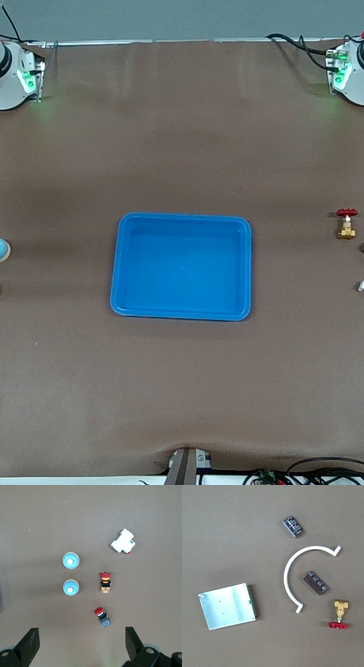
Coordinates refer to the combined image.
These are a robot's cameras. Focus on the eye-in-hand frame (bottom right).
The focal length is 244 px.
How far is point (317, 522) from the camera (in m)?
0.61
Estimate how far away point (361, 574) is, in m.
0.62
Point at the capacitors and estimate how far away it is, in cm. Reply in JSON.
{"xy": [293, 526], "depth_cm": 58.7}
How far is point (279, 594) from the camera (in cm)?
64.5
